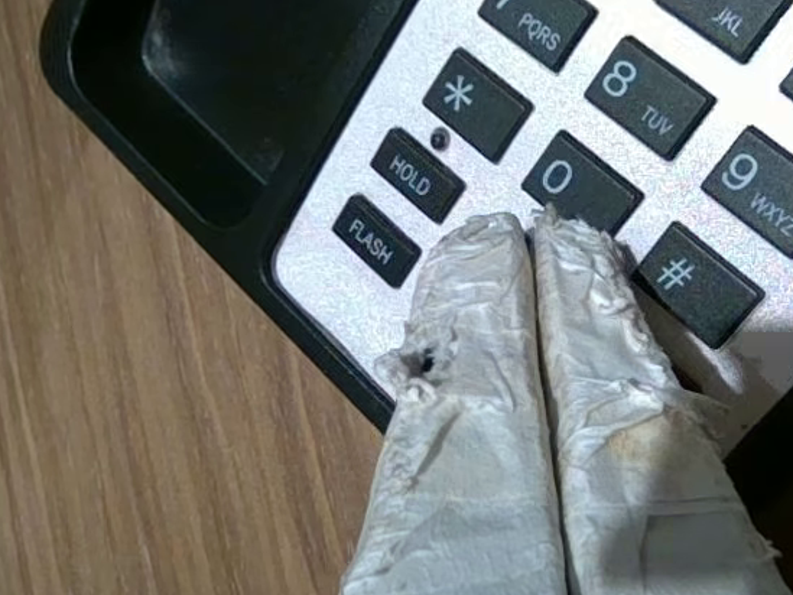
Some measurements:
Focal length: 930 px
The span of the keys from edge to edge is 1 cm.
